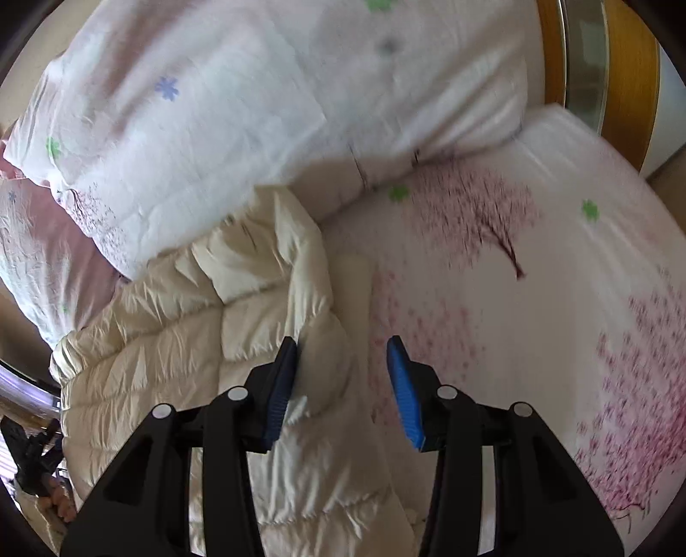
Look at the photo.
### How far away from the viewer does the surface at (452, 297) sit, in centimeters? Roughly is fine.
About 17 centimeters.

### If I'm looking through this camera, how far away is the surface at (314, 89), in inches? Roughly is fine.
About 5 inches.

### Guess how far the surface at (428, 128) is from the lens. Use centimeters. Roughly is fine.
About 17 centimeters.

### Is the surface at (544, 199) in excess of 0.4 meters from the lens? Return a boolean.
False

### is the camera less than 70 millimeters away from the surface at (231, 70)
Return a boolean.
False

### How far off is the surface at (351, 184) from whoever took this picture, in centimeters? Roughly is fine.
About 20 centimeters.

